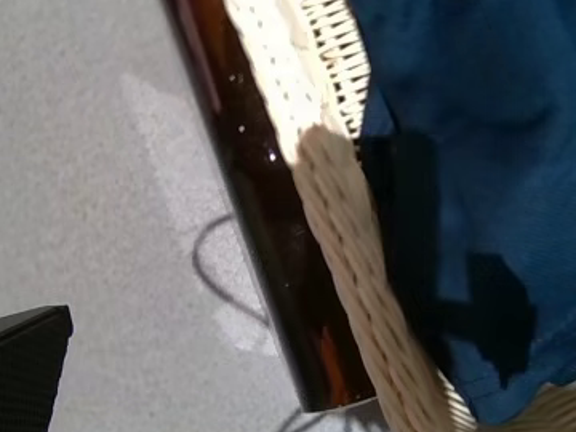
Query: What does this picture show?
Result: It is a close view of a shiny dark brown object lying on a pale surface beside a cream woven item with a braided rim and dark blue cloth inside it.
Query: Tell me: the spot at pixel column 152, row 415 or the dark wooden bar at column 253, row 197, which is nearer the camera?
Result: the dark wooden bar at column 253, row 197
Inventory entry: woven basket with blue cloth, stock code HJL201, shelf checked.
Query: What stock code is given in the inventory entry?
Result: The stock code is HJL201.
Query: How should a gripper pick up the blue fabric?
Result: Pinch a loose fold gently and lift slowly so it doesn't snag on the woven edge.
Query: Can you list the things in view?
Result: There is a glossy dark brown bar-like object, a cream woven basket or similar item with a braided edge, blue fabric, a pale speckled surface and a black gripper part at the left edge.
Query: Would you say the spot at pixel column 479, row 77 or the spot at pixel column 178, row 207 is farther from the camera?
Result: the spot at pixel column 178, row 207
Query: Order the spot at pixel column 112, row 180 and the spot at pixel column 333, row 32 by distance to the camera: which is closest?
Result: the spot at pixel column 333, row 32
